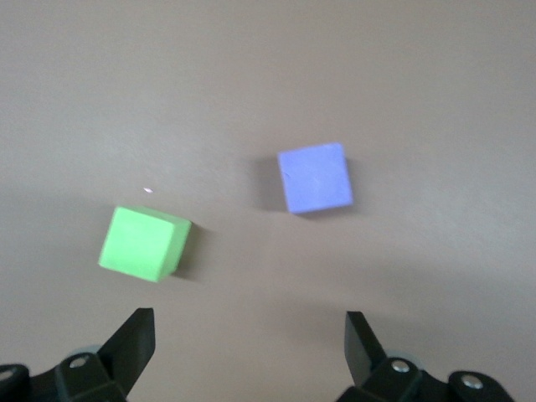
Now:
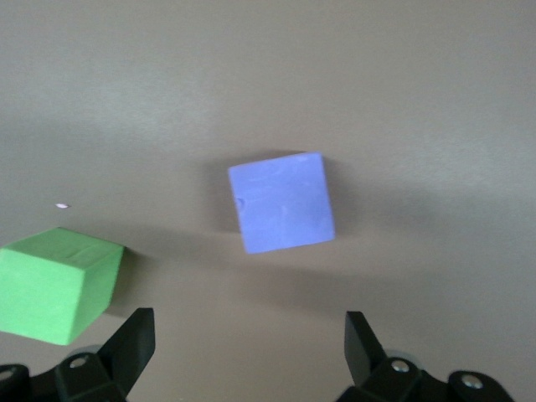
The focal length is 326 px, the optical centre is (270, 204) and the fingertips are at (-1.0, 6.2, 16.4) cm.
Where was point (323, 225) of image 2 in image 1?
[345, 193]
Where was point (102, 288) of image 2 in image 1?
[177, 250]
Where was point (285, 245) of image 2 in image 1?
[317, 207]
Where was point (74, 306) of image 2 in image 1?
[164, 252]
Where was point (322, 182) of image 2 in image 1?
[343, 164]
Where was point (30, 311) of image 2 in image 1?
[132, 254]
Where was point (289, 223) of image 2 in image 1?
[321, 191]
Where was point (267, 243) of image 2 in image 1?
[305, 204]
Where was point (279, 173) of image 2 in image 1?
[313, 157]
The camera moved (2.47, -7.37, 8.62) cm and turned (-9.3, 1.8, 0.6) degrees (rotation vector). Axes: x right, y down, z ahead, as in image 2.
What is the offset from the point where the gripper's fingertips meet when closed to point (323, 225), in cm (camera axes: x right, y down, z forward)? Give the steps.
Same point in image 1: (345, 193)
Lens distortion: small
With the camera's turn undone = (345, 193) rotated by (9.3, -1.8, -0.6) degrees = (335, 139)
Parallax in y = 139 - 225 = -86 px
Pixels from centre = 139 - 204 = -65 px
Depth = (focal length · move down - pixels from centre · move ahead) / parallax = (326 · (-7.37) - (-65) · 8.62) / (-86) = (-2402.62 - (-560.3)) / (-86) = -1842.32 / (-86) = 21.4 cm
Right of the camera = (x - centre x) · depth / focal length = (323 - 270) · 21.4 / 326 = 3.5 cm
Down from the camera = (y - centre y) · depth / focal length = (225 - 204) · 21.4 / 326 = 1.4 cm
From the fingertips = (right, down, depth) - fingertips = (3.5, 1.4, 21.4) - (-1.0, 6.2, 16.4) = (4.5, -4.8, 5.0) cm
Between the fingers? no
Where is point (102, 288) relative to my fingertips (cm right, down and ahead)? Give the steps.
Same point in image 1: (177, 250)
Lens distortion: small
With the camera's turn undone = (177, 250) rotated by (9.3, -1.8, -0.6) degrees = (167, 198)
Parallax in y = 198 - 288 = -90 px
Pixels from centre = 198 - 204 = -6 px
Depth = (focal length · move down - pixels from centre · move ahead) / parallax = (326 · (-7.37) - (-6) · 8.62) / (-90) = (-2402.62 - (-51.72)) / (-90) = -2350.9 / (-90) = 26.1 cm
Right of the camera ≈ -13.6 cm
Down from the camera ≈ 6.8 cm
From the fingertips = (right, down, depth) - fingertips = (-13.6, 6.8, 26.1) - (-1.0, 6.2, 16.4) = (-12.6, 0.6, 9.7) cm
Between the fingers? no
